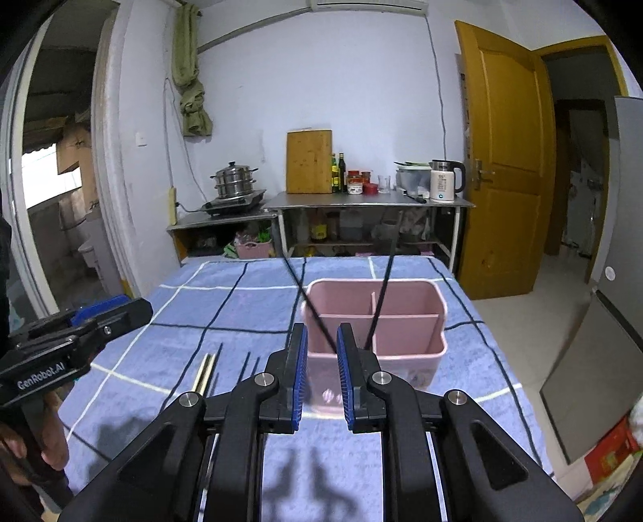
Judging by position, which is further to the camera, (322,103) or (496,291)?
(496,291)

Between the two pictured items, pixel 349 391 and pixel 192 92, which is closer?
pixel 349 391

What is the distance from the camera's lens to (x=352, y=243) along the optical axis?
161.9cm

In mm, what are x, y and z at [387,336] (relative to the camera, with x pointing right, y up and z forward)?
(74, -72, 256)

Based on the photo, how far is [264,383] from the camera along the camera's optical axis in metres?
0.073

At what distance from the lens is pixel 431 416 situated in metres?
0.061

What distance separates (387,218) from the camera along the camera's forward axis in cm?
162.0

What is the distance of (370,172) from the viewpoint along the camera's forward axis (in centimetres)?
155.3

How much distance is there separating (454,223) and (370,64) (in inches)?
47.37

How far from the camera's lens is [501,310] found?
1.369m

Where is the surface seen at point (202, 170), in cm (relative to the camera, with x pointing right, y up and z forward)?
(-88.5, 75.6, 161.3)

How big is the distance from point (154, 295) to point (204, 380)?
14.12 inches

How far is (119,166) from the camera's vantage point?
0.886 metres

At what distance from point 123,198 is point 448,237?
1.925 metres

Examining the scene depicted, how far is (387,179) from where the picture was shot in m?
1.466

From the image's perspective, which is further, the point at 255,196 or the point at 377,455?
the point at 255,196

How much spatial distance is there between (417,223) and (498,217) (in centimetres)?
57.0

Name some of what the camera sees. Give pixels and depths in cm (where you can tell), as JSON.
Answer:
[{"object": "grey fridge", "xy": [603, 321]}, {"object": "table stand steel counters", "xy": [361, 201], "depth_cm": 127.3}, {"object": "pink divided utensil holder", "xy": [406, 336], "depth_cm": 25.3}, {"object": "yellow door", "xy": [506, 161], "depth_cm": 108.8}]
